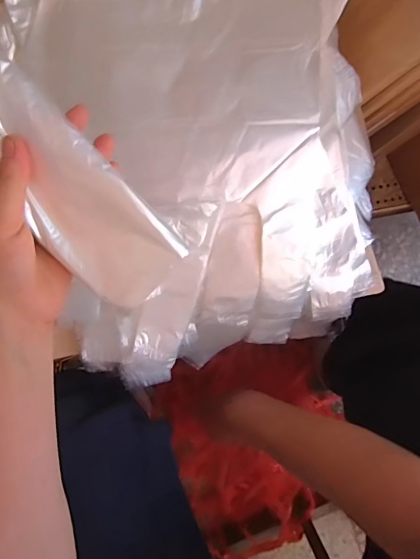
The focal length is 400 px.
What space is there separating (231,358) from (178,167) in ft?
1.62

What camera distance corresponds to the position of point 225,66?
1.161 ft

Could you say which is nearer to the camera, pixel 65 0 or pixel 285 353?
pixel 65 0

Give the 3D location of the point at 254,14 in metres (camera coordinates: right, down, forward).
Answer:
(0.043, -0.251, 0.351)

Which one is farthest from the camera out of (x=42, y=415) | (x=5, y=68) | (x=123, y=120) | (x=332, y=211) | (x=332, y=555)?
(x=332, y=555)

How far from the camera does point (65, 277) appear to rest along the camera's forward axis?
0.897 ft

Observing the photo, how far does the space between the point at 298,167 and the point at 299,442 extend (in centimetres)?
25.8

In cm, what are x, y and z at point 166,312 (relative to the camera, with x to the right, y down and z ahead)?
(-4.1, 2.9, 38.2)

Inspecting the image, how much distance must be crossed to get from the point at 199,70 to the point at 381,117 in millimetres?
272

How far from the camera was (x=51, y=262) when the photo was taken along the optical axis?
267 mm

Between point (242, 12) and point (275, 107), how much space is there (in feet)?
0.33

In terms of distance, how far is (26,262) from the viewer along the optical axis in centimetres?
24.1

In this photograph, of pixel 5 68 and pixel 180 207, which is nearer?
pixel 5 68

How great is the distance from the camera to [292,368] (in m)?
0.74

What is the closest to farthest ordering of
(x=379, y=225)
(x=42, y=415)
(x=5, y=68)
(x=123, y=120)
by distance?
1. (x=5, y=68)
2. (x=42, y=415)
3. (x=123, y=120)
4. (x=379, y=225)

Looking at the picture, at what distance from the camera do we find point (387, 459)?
35.8 centimetres

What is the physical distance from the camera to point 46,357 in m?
0.28

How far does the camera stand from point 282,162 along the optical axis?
35.9 cm

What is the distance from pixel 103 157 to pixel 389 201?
0.57 metres

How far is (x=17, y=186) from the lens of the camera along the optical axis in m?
0.23

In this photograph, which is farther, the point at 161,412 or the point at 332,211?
the point at 161,412

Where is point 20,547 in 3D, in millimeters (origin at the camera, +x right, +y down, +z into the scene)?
(-114, 157, 260)

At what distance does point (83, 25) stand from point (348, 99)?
0.27 metres
